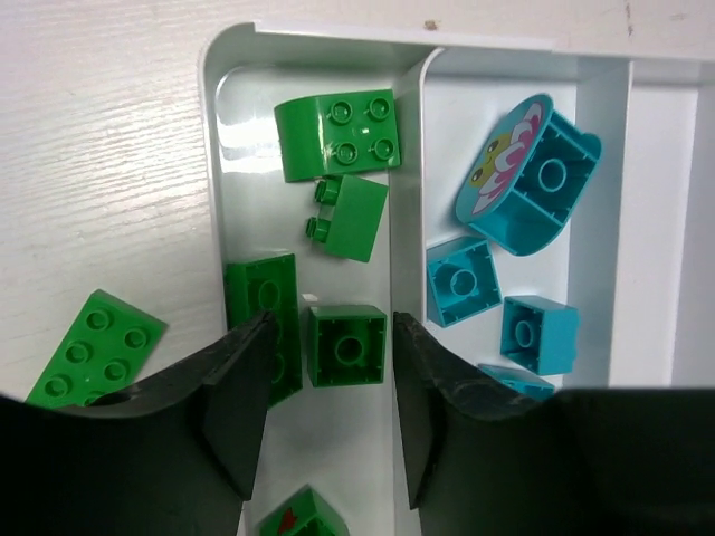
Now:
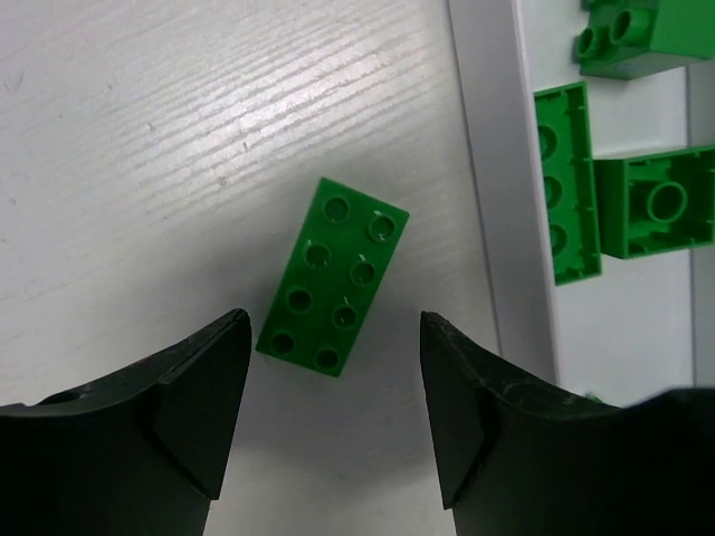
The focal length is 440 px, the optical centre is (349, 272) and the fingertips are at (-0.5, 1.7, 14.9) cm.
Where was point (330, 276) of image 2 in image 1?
[86, 370]
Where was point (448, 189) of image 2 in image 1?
[205, 310]
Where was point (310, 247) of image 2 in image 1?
[72, 345]
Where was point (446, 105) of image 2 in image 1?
[209, 250]
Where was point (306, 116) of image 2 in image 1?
[91, 242]
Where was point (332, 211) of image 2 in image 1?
[96, 319]
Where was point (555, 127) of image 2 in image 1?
[277, 283]
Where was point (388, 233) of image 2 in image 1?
[141, 342]
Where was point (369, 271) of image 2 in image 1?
[121, 370]
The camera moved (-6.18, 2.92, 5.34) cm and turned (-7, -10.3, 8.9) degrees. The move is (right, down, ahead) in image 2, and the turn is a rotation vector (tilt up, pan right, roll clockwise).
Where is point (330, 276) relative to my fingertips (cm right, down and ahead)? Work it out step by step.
In image 1: (86, 370)
Lens distortion: small
With the camera's turn undone = (86, 370) rotated by (7, 10.3, -8.9) degrees = (200, 339)
Disparity in x = 200 - 330 = -130 px
Pixels from centre = 200 - 349 = -149 px
Depth = (focal length × move right - pixels from centre × move ahead) / disparity = (440 × (-6.18) - (-149) × 5.34) / (-130) = (-2719.2 - (-795.66)) / (-130) = -1923.54 / (-130) = 14.8 cm
Right of the camera = (x - centre x) × depth / focal length = (330 - 349) × 14.8 / 440 = -0.6 cm
Down from the camera = (y - centre y) × depth / focal length = (276 - 272) × 14.8 / 440 = 0.1 cm
From the fingertips = (right, down, depth) - fingertips = (-0.6, 0.1, 14.8) - (-0.5, 1.7, 14.9) = (-0.1, -1.6, -0.1) cm
Is that point where the fingertips would close? maybe
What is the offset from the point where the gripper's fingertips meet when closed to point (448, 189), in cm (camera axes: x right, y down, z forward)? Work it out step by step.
In image 1: (205, 310)
Lens distortion: small
With the camera's turn undone = (205, 310) rotated by (7, 10.3, -8.9) degrees = (292, 271)
Disparity in x = 292 - 448 = -156 px
Pixels from centre = 292 - 349 = -57 px
Depth = (focal length × move right - pixels from centre × move ahead) / disparity = (440 × (-6.18) - (-57) × 5.34) / (-156) = (-2719.2 - (-304.38)) / (-156) = -2414.82 / (-156) = 15.5 cm
Right of the camera = (x - centre x) × depth / focal length = (448 - 349) × 15.5 / 440 = 3.5 cm
Down from the camera = (y - centre y) × depth / focal length = (189 - 272) × 15.5 / 440 = -2.9 cm
From the fingertips = (right, down, depth) - fingertips = (3.5, -2.9, 15.5) - (-0.5, 1.7, 14.9) = (4.0, -4.6, 0.6) cm
Is that point where the fingertips would close? no
